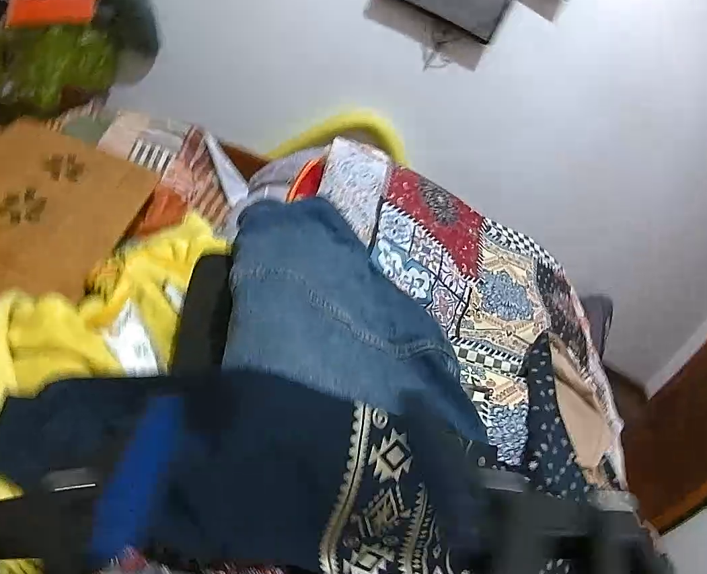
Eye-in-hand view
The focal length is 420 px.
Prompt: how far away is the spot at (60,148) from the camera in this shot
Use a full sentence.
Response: Seen from the camera, the spot at (60,148) lies at a depth of 57.5 cm.

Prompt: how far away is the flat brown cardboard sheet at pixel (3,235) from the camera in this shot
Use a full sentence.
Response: Seen from the camera, the flat brown cardboard sheet at pixel (3,235) lies at a depth of 39.0 cm.

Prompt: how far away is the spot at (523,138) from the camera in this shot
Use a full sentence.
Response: Seen from the camera, the spot at (523,138) lies at a depth of 135.5 cm.

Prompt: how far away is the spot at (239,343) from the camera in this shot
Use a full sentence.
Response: Seen from the camera, the spot at (239,343) lies at a depth of 24.8 cm.

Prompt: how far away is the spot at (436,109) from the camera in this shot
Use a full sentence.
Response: Seen from the camera, the spot at (436,109) lies at a depth of 133.7 cm.

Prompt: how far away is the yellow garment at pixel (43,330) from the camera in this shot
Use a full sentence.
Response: Seen from the camera, the yellow garment at pixel (43,330) lies at a depth of 29.4 cm.

